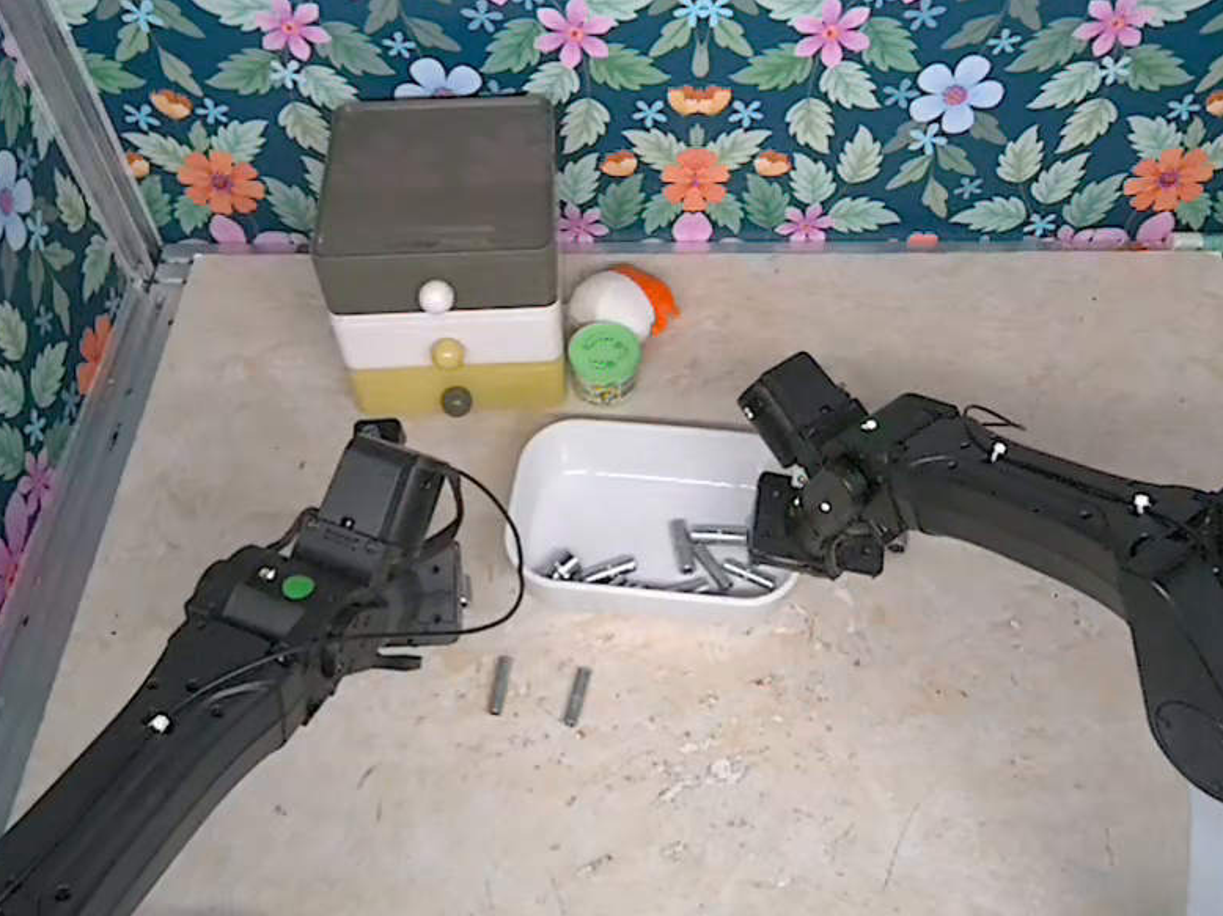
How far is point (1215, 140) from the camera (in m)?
1.17
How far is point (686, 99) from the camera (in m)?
1.12
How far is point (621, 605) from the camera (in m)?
0.95
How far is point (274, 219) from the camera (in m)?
1.23
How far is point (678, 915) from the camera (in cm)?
81.9
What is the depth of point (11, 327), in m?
1.04
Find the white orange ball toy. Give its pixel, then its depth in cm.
(626, 296), 112.1 cm
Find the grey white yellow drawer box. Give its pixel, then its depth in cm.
(437, 245), 94.2 cm
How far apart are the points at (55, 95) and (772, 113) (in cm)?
68.5
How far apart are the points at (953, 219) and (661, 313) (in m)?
0.35
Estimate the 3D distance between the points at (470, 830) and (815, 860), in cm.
25.5
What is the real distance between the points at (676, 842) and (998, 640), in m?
0.31
